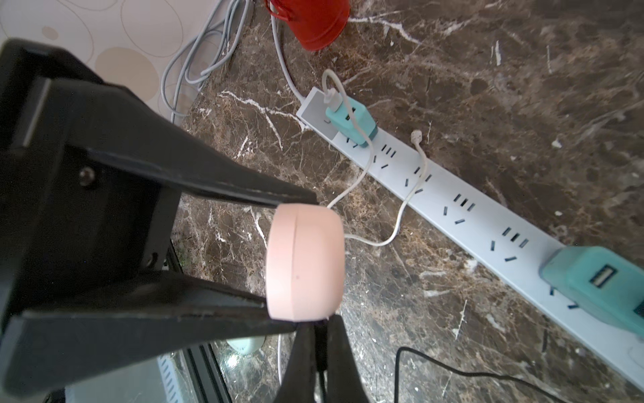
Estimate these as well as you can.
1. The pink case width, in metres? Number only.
0.025
